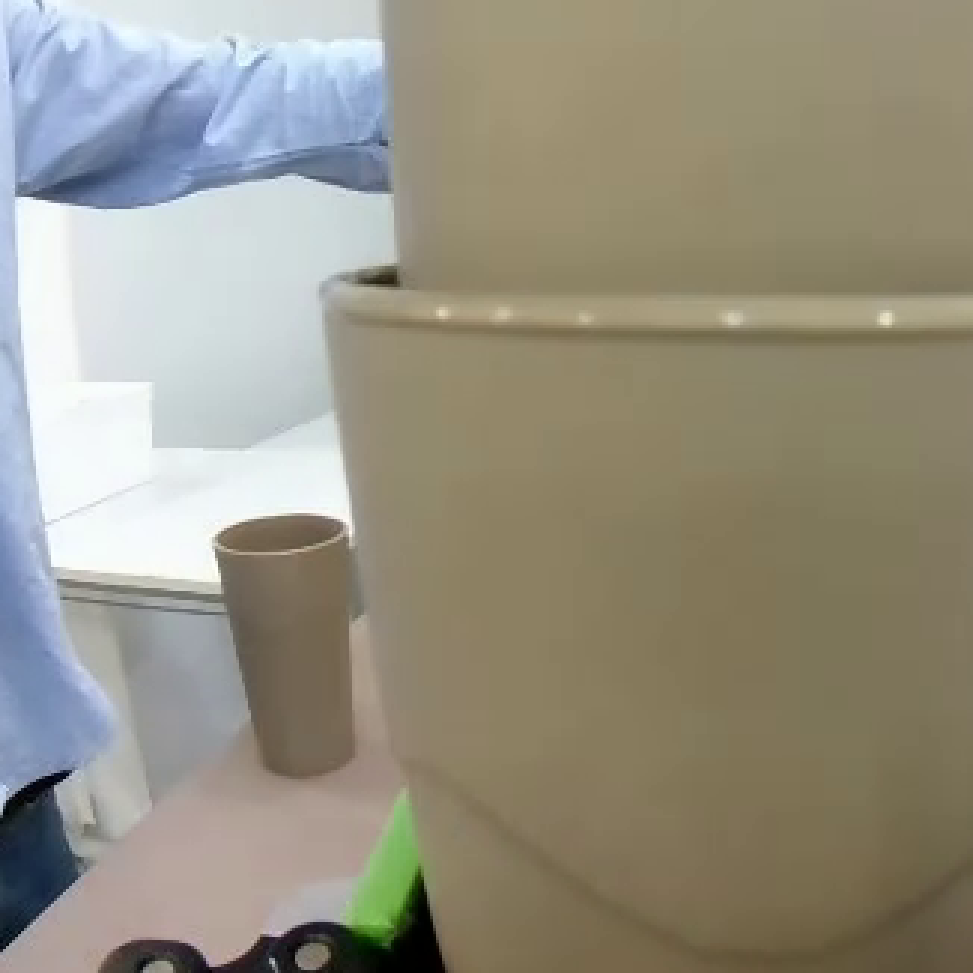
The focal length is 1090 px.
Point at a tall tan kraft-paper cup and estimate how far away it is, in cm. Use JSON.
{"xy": [285, 565], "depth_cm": 62.8}
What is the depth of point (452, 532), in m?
0.076
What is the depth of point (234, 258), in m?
2.428
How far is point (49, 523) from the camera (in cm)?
127.1
